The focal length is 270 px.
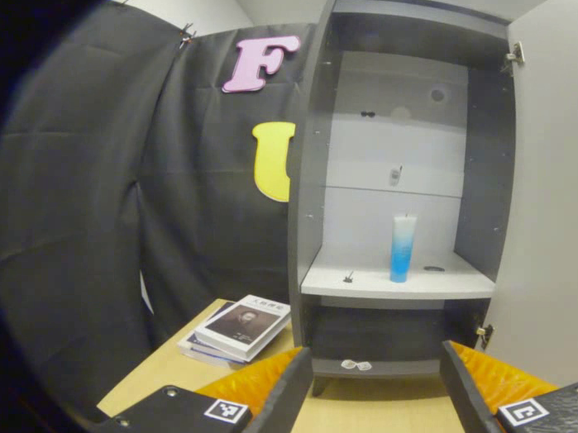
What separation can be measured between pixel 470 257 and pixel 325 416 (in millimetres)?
546

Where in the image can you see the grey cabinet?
(313, 173)

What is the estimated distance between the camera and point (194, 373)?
56.9 centimetres

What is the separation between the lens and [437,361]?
15.83 inches

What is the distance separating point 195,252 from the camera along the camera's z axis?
1003mm

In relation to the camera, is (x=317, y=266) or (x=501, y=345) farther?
(x=317, y=266)

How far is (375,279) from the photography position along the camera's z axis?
17.54 inches

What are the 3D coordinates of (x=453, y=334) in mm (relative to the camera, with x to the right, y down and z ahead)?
(373, 331, 484)

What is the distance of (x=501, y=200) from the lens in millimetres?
371

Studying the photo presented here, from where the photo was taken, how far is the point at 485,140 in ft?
1.445

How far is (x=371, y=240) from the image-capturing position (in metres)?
0.667

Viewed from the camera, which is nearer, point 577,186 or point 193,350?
point 577,186

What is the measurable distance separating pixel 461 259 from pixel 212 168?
0.884 meters

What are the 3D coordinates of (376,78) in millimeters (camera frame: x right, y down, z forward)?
(205, -434, 606)

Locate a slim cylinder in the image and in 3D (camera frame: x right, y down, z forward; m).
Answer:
(403,247), at (0.197, 0.062, 0.425)

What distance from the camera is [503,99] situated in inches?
13.74

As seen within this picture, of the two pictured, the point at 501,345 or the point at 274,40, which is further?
the point at 274,40

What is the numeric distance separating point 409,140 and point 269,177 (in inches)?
18.94

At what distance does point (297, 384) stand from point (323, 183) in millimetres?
551
